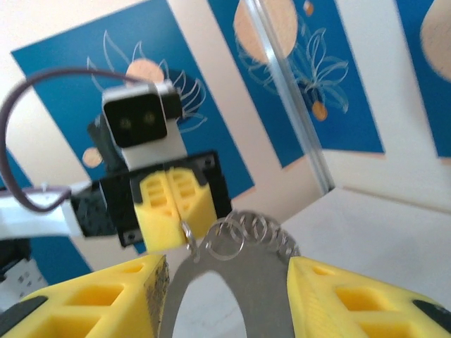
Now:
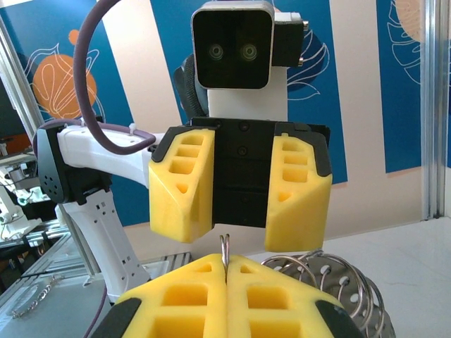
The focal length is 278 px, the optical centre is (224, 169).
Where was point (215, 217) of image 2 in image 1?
moved
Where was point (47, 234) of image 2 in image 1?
out of view
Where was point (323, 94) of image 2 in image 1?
[210, 118]
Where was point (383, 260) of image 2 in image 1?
[301, 238]
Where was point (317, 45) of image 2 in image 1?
[191, 81]
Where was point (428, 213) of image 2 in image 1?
[324, 189]
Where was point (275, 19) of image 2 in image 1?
moved
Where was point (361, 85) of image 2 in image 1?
[237, 104]
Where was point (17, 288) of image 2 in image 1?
out of view
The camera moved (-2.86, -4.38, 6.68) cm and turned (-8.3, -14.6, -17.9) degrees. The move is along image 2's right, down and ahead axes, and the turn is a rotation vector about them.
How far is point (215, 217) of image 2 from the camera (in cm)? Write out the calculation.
In image 1: it moved, so can't triangulate
Depth by eye ≈ 17.8 cm
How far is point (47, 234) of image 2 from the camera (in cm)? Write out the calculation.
In image 1: out of view, so can't triangulate
Depth by eye ≈ 116.2 cm
